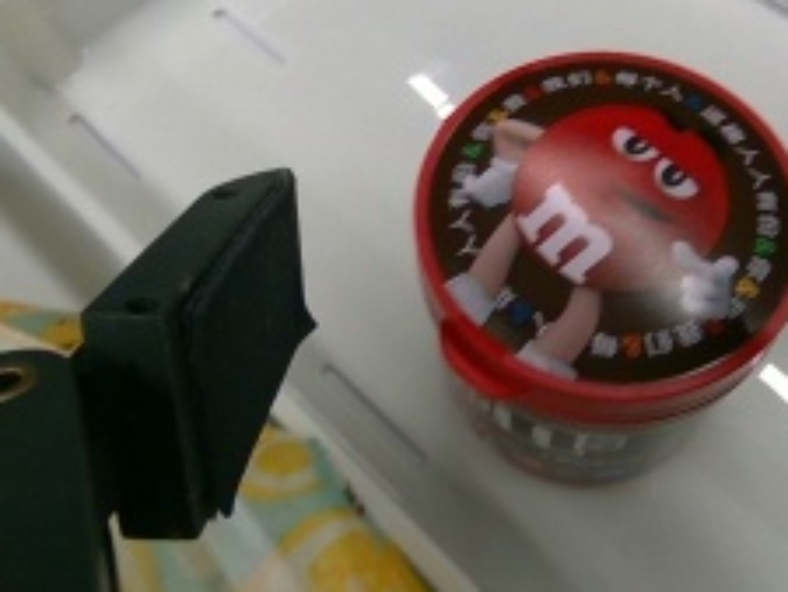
**Question:** The red-lidded round tin — depth?
(A) 384 mm
(B) 175 mm
(C) 118 mm
(D) 259 mm
**Answer:** C

**Question:** Before the grasp: does the red-lidded round tin fit within a 40 mm grip aperture?
(A) Yes
(B) No
**Answer:** B

